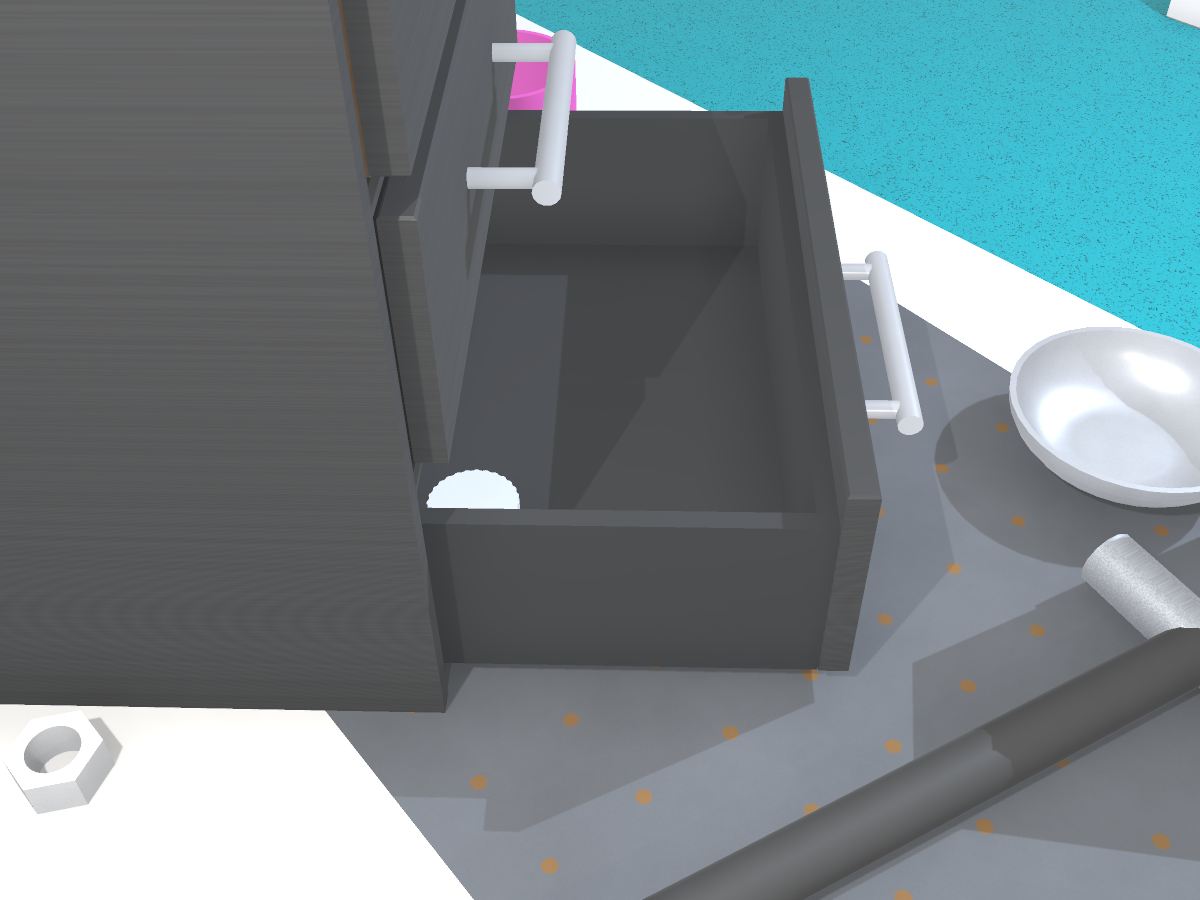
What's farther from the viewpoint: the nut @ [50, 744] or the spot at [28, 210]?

The nut @ [50, 744]

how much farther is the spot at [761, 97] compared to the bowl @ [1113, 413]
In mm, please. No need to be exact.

1637 mm

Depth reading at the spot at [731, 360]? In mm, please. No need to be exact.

657 mm

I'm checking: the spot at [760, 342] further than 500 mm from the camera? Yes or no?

Yes

